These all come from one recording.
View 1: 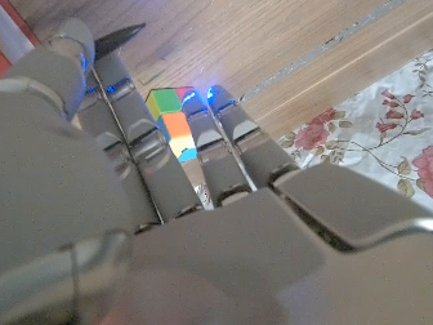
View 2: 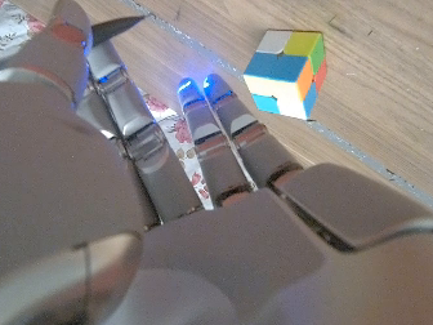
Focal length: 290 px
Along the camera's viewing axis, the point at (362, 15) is 21.1 centimetres out.
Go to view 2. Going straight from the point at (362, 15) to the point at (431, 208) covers 29.2 centimetres.
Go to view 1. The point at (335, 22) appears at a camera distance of 30.4 centimetres.
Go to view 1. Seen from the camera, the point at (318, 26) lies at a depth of 29.5 centimetres.
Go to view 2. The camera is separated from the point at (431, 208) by 40.4 centimetres.
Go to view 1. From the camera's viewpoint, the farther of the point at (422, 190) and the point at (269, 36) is the point at (422, 190).
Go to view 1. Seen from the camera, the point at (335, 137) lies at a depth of 56.0 centimetres.
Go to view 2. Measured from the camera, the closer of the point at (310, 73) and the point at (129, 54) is the point at (310, 73).
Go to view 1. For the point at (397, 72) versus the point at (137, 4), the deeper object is the point at (397, 72).
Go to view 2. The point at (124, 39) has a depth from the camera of 42.1 centimetres.
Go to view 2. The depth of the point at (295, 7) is 22.9 centimetres.
